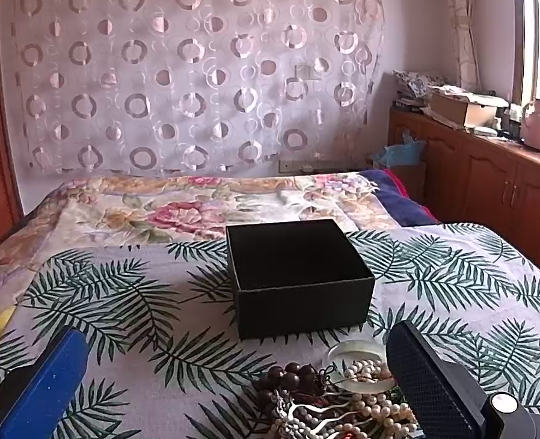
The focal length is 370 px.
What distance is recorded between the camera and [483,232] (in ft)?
1.772

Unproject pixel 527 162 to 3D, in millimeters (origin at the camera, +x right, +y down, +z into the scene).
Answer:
(1095, -241, 1277)

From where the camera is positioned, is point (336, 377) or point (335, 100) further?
point (335, 100)

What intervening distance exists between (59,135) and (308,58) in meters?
1.595

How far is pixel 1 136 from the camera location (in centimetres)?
104.7

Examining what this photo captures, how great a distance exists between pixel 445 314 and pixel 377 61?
7.172 feet

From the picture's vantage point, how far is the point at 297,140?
2.289 m

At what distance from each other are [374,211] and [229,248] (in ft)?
3.454

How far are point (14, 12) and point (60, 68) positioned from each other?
0.505 m

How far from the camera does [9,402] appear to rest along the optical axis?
0.062 metres

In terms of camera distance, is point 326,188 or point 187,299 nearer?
point 187,299

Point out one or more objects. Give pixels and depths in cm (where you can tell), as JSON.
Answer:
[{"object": "open black box", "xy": [300, 279]}, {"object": "floral blanket", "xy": [190, 204], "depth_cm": 135.8}]

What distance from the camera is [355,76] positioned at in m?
2.172

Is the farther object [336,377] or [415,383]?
[336,377]

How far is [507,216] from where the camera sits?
1.426m

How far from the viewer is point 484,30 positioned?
1.769 meters

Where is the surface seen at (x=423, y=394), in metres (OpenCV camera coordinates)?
(0.042, 0.046, 0.086)

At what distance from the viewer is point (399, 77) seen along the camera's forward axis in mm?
2199
